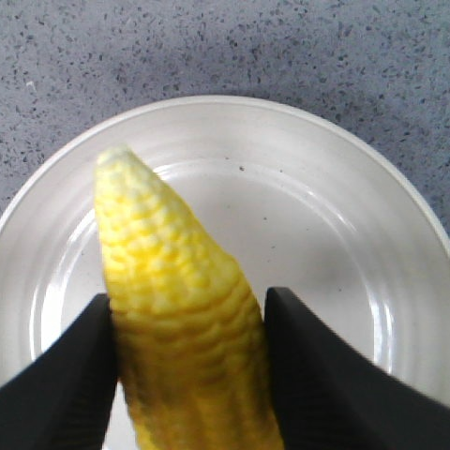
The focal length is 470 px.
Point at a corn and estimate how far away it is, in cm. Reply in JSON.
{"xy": [187, 319], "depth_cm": 10.1}
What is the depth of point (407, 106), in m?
0.201
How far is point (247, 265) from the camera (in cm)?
19.9
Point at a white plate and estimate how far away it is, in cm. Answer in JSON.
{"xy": [317, 216], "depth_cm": 19.4}
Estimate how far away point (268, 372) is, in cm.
11.2
